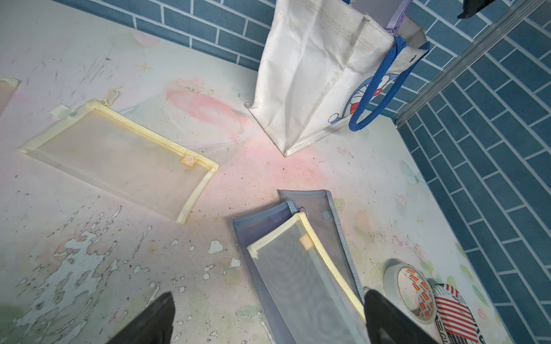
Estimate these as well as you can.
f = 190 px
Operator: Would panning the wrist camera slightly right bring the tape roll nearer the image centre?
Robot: yes
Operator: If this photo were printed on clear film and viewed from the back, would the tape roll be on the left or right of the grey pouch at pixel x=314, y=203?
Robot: left
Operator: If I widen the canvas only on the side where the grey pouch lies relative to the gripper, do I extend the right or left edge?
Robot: right
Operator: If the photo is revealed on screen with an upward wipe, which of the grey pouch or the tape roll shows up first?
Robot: the tape roll
